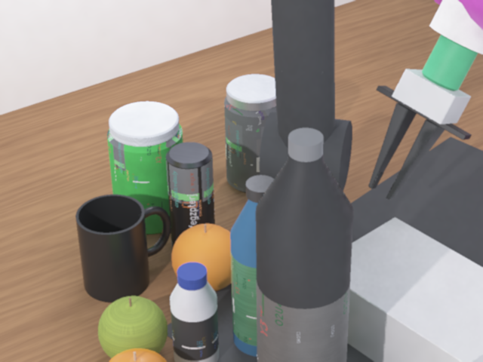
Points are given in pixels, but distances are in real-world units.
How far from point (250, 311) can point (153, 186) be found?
9.46 inches

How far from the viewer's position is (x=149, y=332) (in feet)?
3.765

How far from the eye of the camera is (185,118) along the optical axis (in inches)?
62.86

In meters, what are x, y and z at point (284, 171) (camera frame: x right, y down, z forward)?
(0.037, -0.008, 0.979)

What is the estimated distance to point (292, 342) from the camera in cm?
104.1

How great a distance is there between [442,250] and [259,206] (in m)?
0.294

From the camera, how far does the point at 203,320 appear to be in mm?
1136

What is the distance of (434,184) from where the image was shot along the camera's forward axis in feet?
4.756

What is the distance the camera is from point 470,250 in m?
1.334

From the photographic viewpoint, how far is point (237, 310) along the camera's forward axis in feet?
3.840

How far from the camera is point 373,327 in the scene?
1157mm

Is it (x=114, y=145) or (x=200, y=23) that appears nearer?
(x=114, y=145)

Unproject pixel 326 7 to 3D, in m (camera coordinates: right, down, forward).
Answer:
(0.084, -0.172, 1.108)

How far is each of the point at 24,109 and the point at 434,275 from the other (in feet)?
2.336

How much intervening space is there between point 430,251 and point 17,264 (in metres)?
0.483

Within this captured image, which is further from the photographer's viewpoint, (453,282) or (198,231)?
(198,231)

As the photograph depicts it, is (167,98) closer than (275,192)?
No
